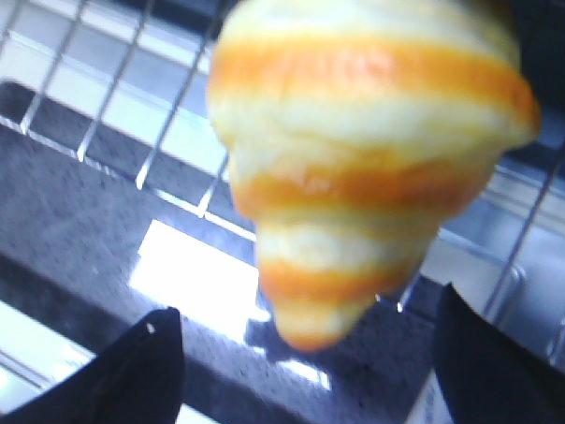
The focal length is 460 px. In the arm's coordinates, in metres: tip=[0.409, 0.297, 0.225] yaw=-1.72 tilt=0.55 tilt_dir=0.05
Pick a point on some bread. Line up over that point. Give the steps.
Bread: pixel (365, 116)
Going straight down, the gripper lands at: (308, 340)
Gap right in the picture: about 0.017 m
Gap up in the picture: about 0.044 m
Picture right, in the arm's axes = (cos(yaw), sin(yaw)) = (cos(-1.72), sin(-1.72)) = (-0.149, -0.989)
Picture up, in the arm's axes = (-sin(yaw), cos(yaw)) = (0.989, -0.149)
Move = gap right * picture right + gap up * picture up = 0.017 * (-0.149, -0.989) + 0.044 * (0.989, -0.149) = (0.041, -0.023) m
New position = tip + move = (0.409, 0.297) + (0.041, -0.023) = (0.450, 0.274) m
Distance to move = sqrt(0.041^2 + (-0.023)^2) = 0.047 m
Lined up before moving (within 0.02 m)? 0.047 >= 0.02, so no
